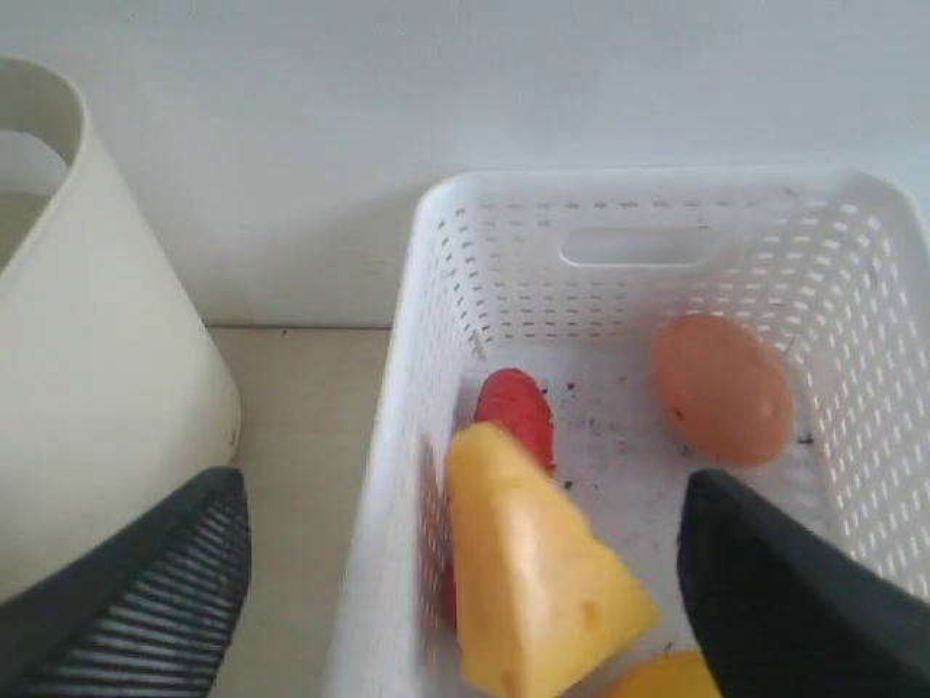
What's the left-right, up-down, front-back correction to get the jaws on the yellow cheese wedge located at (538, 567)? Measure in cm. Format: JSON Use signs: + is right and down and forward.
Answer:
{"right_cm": 1.8, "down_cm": 4.9, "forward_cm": 4.8}
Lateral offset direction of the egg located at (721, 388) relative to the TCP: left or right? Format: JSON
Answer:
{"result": "right"}
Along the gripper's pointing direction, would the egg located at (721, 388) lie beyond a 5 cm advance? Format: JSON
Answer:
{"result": true}
